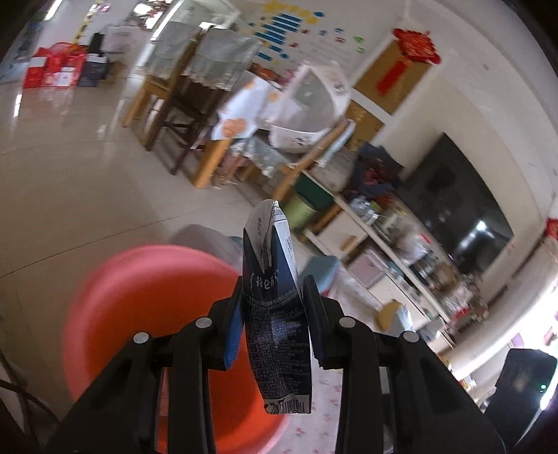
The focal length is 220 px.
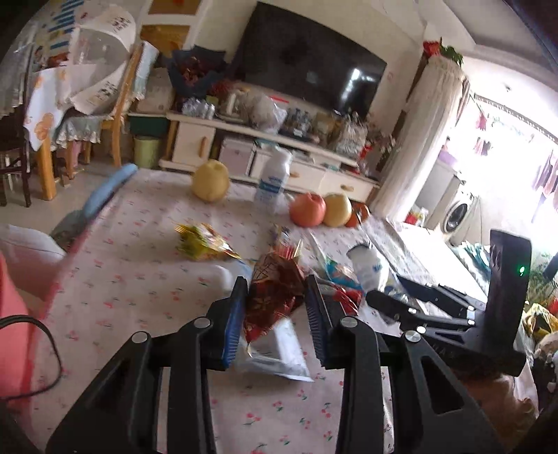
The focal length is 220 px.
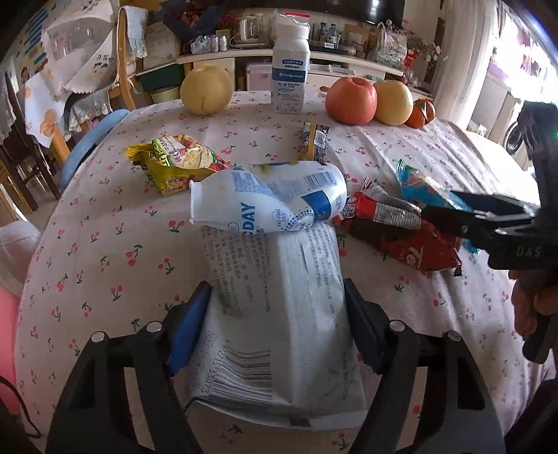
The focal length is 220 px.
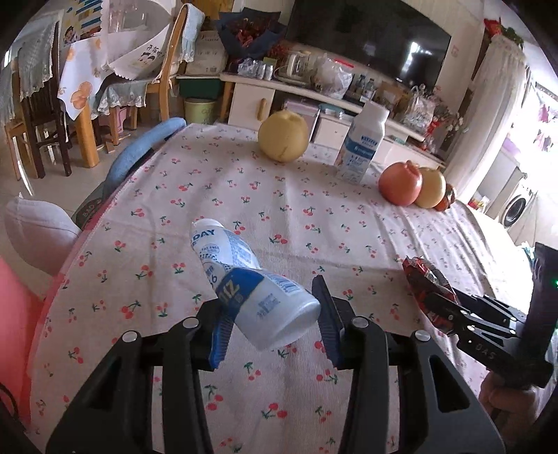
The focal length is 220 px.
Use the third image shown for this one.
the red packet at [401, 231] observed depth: 13.2 cm
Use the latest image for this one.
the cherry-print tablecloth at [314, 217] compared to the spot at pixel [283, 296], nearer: the spot at pixel [283, 296]
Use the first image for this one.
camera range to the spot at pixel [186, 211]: 109.2 cm
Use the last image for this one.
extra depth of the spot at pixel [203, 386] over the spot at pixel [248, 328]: 2.7 cm
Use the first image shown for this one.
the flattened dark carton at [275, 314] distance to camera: 10.5 cm
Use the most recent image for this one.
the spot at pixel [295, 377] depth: 12.5 cm
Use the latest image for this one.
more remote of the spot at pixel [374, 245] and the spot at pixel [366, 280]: the spot at pixel [374, 245]
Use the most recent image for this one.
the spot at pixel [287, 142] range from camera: 29.5 cm
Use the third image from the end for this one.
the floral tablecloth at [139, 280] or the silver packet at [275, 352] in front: the silver packet
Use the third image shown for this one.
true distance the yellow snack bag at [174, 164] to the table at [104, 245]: 9.1 cm
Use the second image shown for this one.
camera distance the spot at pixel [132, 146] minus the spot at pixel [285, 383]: 104.2 cm
